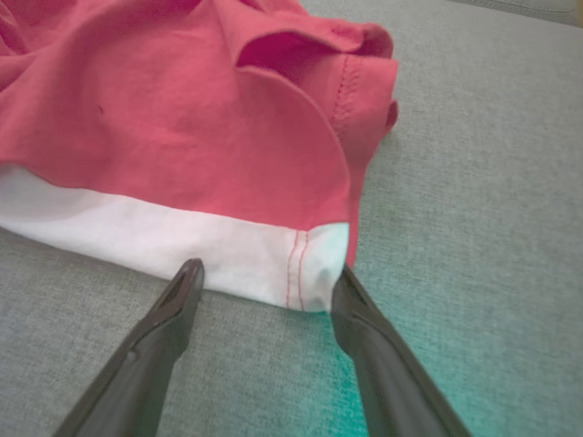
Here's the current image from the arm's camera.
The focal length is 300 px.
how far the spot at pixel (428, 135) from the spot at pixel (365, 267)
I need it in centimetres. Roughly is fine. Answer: 8
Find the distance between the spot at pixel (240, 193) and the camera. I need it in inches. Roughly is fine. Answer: 4
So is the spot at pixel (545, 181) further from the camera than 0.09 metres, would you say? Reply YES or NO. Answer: YES
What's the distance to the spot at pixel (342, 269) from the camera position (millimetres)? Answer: 93
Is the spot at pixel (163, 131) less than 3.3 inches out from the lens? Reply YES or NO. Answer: NO
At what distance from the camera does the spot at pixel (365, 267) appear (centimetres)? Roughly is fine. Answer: 11
